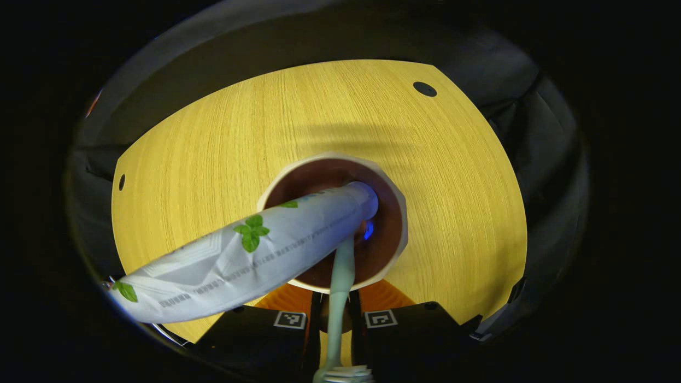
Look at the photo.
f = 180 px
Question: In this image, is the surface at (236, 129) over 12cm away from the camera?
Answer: yes

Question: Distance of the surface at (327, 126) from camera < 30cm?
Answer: yes

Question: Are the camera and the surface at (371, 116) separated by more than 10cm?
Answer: yes

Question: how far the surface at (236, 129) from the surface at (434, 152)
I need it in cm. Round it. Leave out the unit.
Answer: 30

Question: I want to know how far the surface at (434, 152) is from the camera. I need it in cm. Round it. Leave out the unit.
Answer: 22

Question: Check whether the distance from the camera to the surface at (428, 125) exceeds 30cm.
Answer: no

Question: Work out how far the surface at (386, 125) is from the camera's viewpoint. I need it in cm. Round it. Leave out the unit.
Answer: 23

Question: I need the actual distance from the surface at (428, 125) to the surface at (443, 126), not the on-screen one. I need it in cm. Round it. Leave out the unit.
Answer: 3

